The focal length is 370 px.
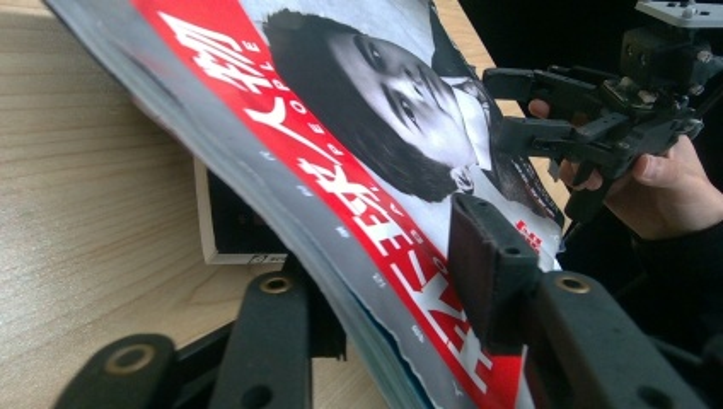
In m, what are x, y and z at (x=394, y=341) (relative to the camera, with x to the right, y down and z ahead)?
(0.007, 0.030, 0.082)

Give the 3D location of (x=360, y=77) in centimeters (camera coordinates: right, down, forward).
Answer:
(-0.1, -6.1, 17.6)

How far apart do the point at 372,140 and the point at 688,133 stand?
0.232 m

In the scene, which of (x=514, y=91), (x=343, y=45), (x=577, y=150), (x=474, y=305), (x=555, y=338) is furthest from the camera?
(x=514, y=91)

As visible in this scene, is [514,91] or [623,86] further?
[514,91]

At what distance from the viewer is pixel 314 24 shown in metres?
0.169

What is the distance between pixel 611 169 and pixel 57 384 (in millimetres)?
300

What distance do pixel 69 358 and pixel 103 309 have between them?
16 mm

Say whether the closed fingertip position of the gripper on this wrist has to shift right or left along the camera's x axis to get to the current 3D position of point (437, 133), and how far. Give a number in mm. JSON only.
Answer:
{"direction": "right", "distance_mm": 32}

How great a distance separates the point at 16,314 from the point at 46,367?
0.059 ft

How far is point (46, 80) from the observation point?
13.9 cm

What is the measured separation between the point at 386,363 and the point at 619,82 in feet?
0.939

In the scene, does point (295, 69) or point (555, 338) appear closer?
point (555, 338)

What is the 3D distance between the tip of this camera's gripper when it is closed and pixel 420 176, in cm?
6.4

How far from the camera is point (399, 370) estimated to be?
9.3 centimetres

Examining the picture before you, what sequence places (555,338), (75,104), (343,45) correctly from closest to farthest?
1. (555,338)
2. (75,104)
3. (343,45)

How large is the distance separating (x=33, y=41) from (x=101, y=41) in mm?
77

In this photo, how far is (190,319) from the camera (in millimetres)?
138

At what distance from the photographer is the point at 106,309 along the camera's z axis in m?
0.123

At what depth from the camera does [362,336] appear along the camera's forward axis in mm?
77

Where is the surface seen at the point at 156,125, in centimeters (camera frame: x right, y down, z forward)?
(-9.0, -3.5, 16.1)

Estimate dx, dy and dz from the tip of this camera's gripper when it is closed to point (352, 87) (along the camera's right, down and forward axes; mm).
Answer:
(-14, -61, 55)

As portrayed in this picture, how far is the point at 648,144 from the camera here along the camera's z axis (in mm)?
241

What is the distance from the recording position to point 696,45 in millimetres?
221

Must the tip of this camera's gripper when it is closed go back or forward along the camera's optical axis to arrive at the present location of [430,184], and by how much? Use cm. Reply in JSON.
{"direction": "forward", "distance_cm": 6.1}

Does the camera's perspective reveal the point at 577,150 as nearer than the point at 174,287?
No

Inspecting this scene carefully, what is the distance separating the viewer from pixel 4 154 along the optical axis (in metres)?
0.122
